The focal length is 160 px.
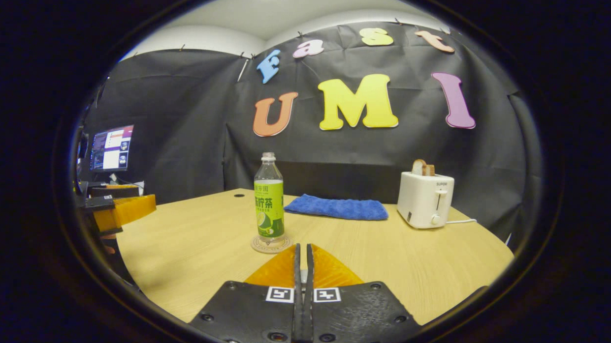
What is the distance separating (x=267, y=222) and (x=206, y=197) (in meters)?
0.56

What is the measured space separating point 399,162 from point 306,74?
742 mm

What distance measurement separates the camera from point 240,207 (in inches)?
21.57

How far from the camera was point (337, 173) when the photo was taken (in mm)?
667

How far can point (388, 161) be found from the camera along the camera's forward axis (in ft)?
1.82

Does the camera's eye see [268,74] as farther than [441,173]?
Yes

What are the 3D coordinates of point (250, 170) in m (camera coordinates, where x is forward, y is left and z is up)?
(0.923, 0.336, 0.010)

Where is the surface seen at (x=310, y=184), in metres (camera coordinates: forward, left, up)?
(0.730, -0.023, -0.069)

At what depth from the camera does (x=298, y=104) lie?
78.4 centimetres

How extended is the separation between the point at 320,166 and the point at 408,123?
0.44 m

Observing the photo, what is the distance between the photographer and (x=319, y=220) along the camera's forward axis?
0.45m

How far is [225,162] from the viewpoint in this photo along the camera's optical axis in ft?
3.43

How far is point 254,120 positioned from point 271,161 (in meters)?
0.80

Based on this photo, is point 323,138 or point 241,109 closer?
point 323,138

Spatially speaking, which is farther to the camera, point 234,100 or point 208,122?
point 234,100

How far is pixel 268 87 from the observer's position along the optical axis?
919 millimetres

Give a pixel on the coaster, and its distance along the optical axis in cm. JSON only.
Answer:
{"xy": [272, 246], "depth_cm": 28.4}

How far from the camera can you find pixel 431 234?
0.919 feet
